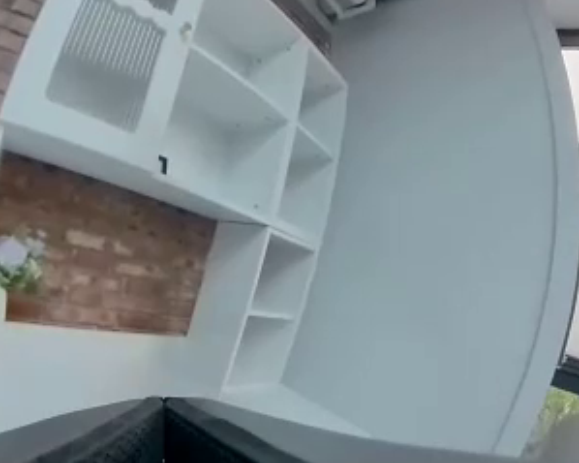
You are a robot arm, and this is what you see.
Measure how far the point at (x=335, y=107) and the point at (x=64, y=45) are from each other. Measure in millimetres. 970 mm
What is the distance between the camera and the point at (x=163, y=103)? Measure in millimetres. 517 mm
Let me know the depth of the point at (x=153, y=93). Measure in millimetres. 499 mm
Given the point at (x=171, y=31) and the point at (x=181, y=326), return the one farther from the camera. The point at (x=181, y=326)
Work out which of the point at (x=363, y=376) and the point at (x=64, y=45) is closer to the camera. The point at (x=64, y=45)
